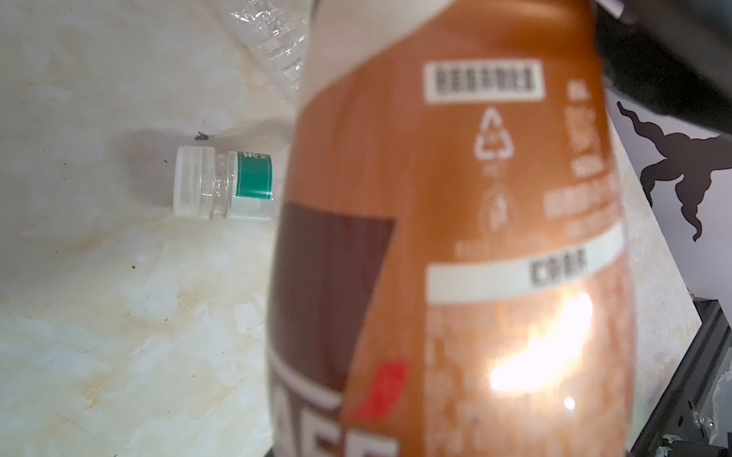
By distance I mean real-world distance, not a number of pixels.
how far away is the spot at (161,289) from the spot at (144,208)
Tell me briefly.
Roughly 4.8cm in a straight line.
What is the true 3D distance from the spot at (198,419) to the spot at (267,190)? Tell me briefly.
12.7cm
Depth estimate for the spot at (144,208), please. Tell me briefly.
26.2cm, roughly.
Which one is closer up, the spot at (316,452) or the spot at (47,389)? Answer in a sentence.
The spot at (316,452) is nearer the lens.
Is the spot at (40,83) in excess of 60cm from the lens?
No.
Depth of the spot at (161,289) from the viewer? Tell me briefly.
25.5cm or so.
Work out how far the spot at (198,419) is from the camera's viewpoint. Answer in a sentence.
Its depth is about 24.9cm.
